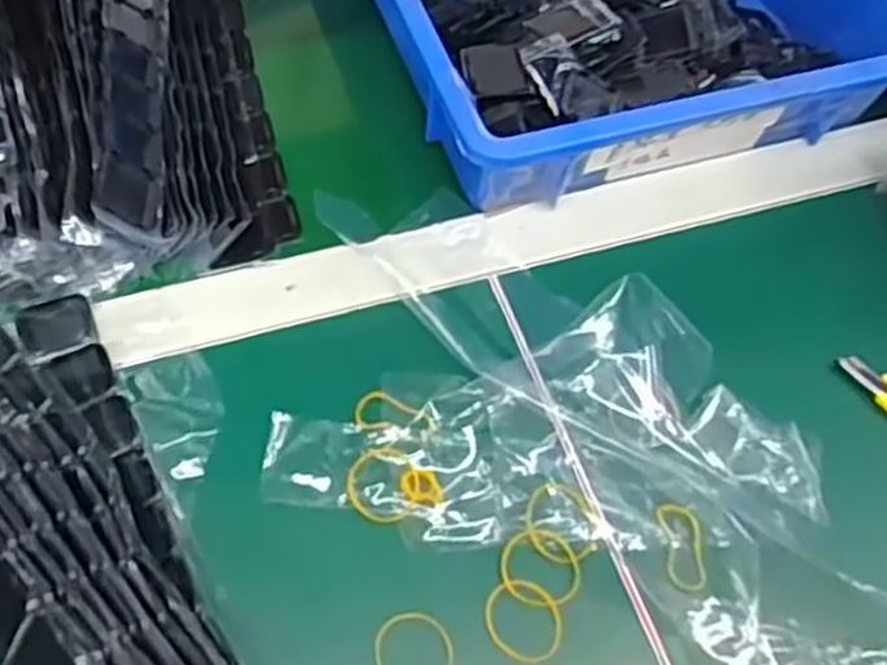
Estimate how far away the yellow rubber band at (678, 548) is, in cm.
43.6
